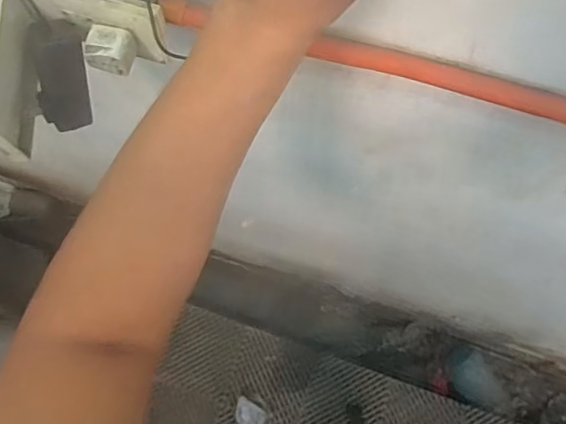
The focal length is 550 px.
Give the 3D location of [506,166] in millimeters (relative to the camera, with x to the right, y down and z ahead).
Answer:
(240, -54, 589)

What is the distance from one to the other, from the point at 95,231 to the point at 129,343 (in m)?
0.07

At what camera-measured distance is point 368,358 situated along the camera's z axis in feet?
5.81

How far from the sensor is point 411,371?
172.6cm

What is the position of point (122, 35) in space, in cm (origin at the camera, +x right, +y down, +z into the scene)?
(-13.3, -14.7, 43.1)

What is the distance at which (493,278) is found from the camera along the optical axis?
3.672ft

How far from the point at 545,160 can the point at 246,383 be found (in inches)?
45.70

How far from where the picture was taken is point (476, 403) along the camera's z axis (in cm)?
164.2

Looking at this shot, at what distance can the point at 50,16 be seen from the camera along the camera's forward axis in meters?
0.45

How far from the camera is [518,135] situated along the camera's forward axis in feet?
1.70

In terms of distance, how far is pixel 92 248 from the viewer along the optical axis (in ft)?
1.10

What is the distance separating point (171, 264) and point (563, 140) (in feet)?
1.23

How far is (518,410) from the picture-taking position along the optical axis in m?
1.74

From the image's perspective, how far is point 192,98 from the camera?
0.32m

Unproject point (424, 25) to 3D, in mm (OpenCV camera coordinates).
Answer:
(110, -147, 404)

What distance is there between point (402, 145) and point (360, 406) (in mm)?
1073

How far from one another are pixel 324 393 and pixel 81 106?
123.3 centimetres

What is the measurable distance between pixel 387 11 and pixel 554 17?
116 mm
